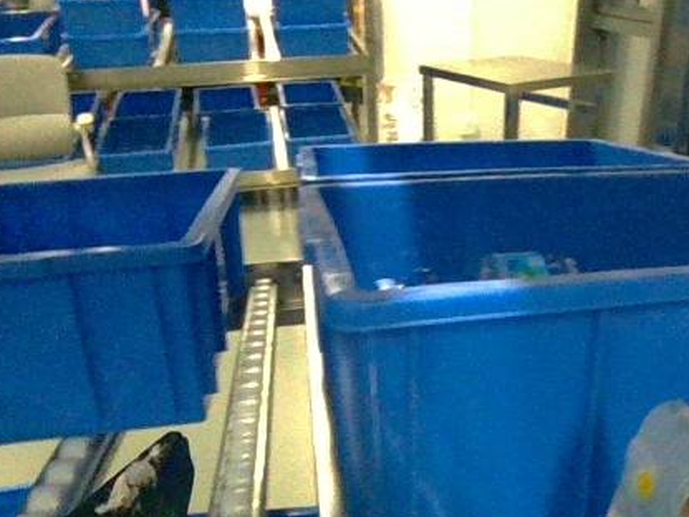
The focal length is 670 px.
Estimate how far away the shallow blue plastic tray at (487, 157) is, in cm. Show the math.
Physical span ≈ 46.5 cm
Opposite edges: (297, 164), (653, 151)
Span in pixels = √((653 - 297)² + (164 - 151)²) = 356 px
Depth = focal length · physical span / span in pixels = 670 · 46.5 / 356 = 87.5 cm
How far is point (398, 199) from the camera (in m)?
0.66
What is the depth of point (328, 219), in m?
0.49
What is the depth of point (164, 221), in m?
0.94
